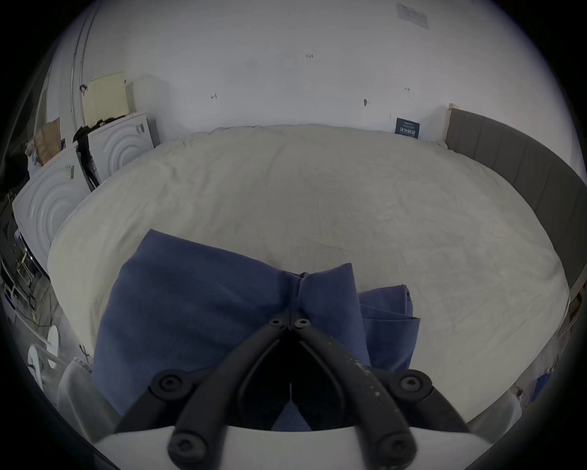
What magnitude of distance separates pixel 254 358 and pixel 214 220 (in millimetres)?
187

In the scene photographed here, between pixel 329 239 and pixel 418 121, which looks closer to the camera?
pixel 329 239

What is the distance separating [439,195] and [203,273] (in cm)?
38.8

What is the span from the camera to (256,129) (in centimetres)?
74.3

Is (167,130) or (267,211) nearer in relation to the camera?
(267,211)

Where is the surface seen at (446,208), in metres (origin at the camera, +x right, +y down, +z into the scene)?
(0.268, -0.048, 0.225)

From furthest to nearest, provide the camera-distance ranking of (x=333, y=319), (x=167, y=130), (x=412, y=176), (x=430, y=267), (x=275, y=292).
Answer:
(x=167, y=130), (x=412, y=176), (x=430, y=267), (x=275, y=292), (x=333, y=319)

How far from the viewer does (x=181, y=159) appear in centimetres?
43.5

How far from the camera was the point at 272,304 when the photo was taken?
0.11 meters

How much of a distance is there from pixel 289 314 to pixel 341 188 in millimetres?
217

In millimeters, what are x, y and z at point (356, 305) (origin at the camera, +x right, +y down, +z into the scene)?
(38, 43, 96)

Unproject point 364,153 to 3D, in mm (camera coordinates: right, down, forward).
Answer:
(189, -218, 405)

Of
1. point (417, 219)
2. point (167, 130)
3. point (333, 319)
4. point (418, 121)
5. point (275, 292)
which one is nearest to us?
point (333, 319)

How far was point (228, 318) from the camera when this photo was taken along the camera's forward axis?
98mm

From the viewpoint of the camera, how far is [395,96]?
71.3 cm

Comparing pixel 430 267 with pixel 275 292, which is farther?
pixel 430 267

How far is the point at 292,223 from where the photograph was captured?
7.90 inches

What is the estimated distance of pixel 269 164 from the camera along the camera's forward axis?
13.33 inches

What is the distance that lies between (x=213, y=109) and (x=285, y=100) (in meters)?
0.50

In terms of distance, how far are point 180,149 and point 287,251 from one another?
28.99 inches

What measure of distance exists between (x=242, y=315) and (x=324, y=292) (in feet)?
0.18

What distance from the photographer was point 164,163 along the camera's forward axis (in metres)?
0.44

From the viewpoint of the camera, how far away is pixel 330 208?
0.726ft
